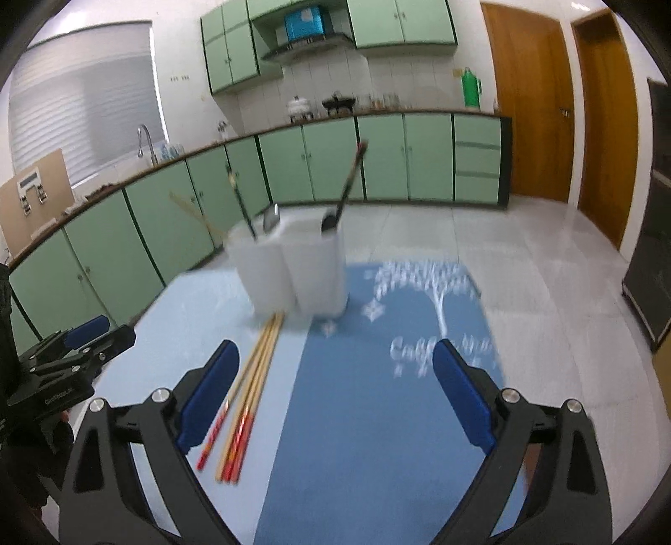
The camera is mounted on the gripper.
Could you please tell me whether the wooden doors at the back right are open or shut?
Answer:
Shut
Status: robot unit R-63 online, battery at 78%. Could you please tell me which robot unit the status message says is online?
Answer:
R-63
How much extra depth does pixel (163, 140) have over pixel (288, 299)? Answer in a sentence.
Answer:
The depth gap between pixel (288, 299) and the farther pixel (163, 140) is 1.25 metres.
How much distance separates the camera from pixel (155, 215)? Answer in a sentence.
Answer:
Pixel (155, 215) sits 1.22 metres from the camera.
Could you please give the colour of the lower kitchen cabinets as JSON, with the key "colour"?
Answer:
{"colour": "green"}
Pixel (179, 113) or the blue mat @ (357, 440): which one is nearer the camera? Answer in a sentence.
Answer:
Checking pixel (179, 113) against the blue mat @ (357, 440), the one with less depth is the blue mat @ (357, 440).
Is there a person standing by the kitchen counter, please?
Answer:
No, there isn't
